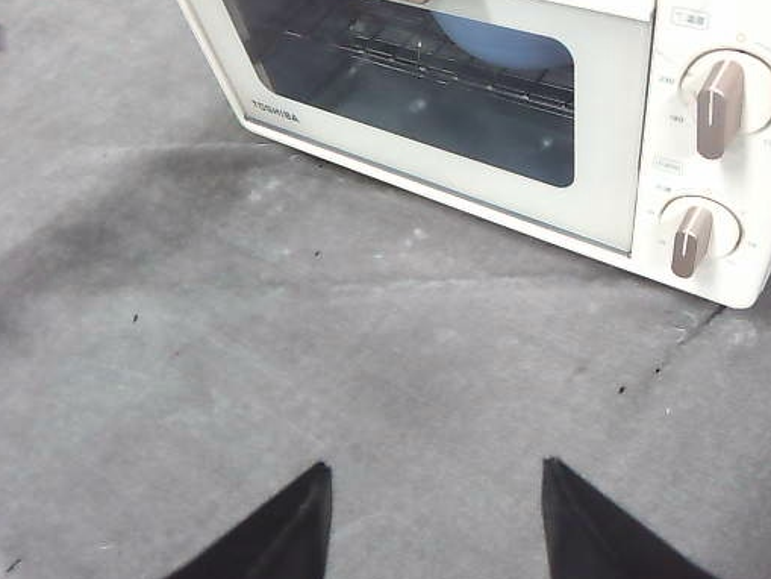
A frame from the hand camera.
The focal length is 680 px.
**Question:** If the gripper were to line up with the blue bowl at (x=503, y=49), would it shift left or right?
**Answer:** right

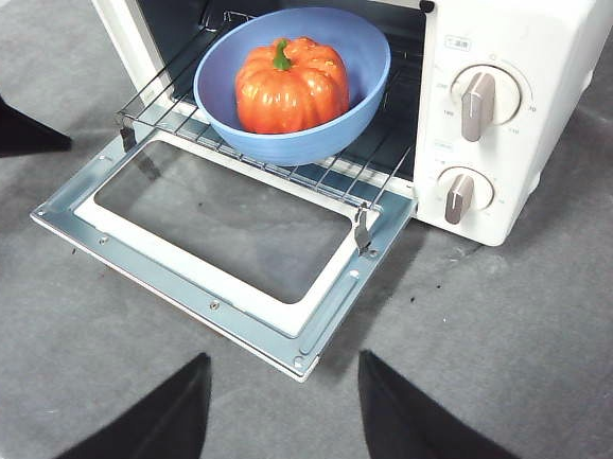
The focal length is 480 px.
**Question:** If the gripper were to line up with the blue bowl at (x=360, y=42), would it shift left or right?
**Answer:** right

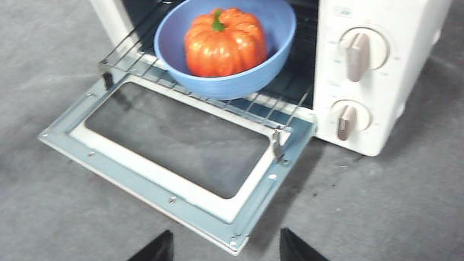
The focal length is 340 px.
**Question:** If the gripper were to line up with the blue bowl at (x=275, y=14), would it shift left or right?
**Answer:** right

